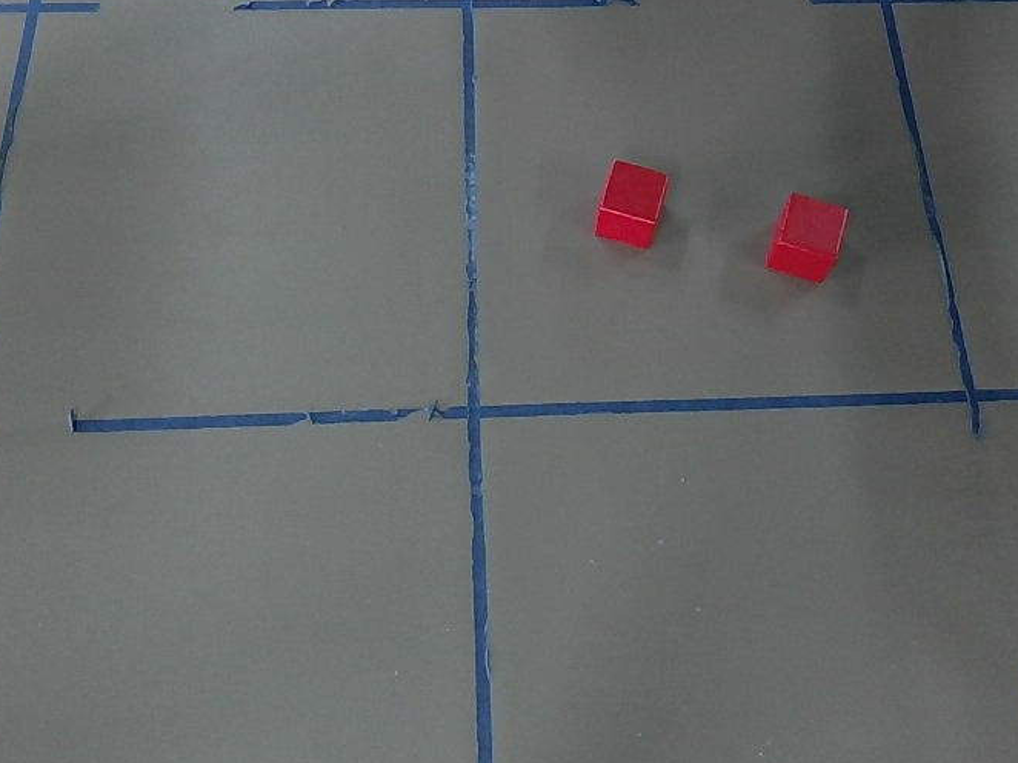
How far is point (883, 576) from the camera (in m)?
0.80
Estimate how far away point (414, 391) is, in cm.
84.0
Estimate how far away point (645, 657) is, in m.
0.76
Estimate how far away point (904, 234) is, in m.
0.92
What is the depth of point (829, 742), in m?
0.75
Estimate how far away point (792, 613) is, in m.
0.78
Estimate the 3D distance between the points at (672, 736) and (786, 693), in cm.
8.7
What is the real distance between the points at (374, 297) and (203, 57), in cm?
28.9
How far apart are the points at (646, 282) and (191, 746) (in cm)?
48.3
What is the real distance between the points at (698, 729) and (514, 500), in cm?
20.8
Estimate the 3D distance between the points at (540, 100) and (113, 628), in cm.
54.8
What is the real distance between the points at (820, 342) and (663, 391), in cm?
14.0
